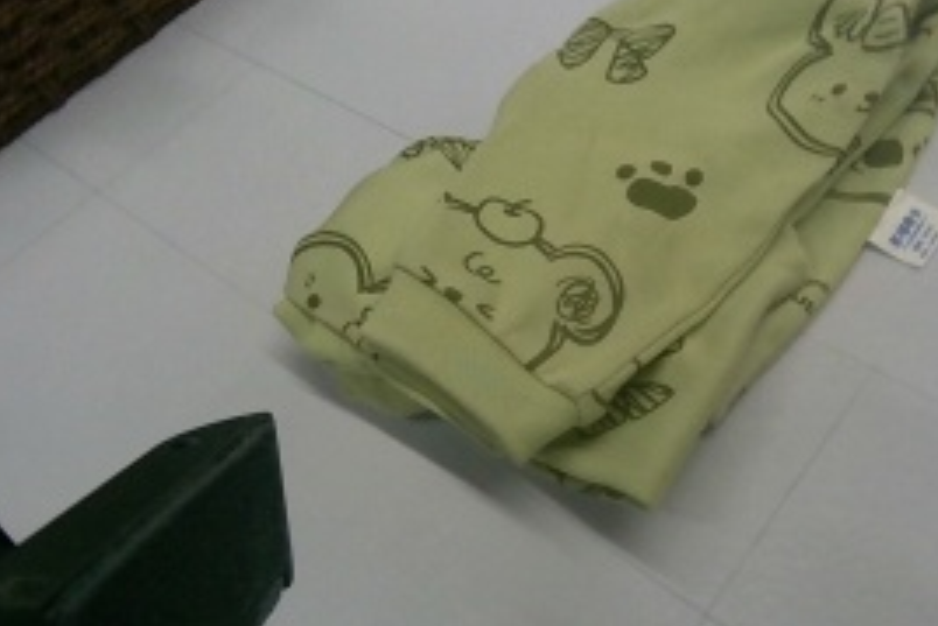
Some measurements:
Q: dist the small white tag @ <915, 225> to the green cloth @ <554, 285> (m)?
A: 0.126 metres
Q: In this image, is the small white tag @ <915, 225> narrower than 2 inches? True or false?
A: true
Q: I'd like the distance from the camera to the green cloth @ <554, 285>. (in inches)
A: 8.7 inches
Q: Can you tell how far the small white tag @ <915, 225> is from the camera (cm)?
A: 25.4 centimetres
